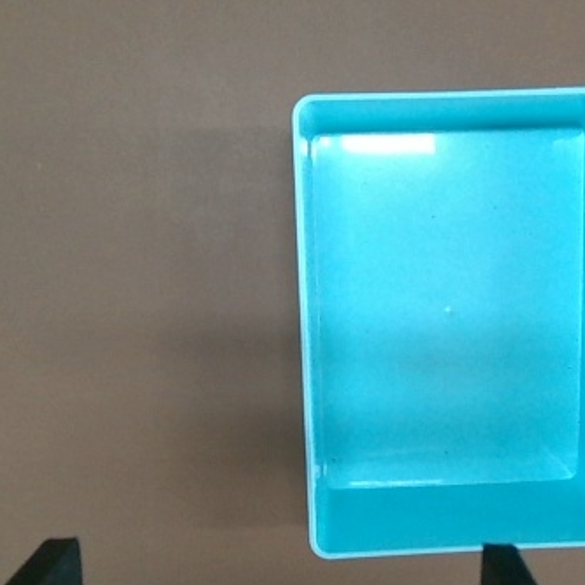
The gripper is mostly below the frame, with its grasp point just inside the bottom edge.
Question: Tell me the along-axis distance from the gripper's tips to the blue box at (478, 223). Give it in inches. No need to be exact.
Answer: Something like 16 inches.

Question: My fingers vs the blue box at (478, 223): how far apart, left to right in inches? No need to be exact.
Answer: That's 5 inches to the right.

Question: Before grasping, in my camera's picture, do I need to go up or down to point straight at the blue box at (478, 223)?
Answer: The answer is up.

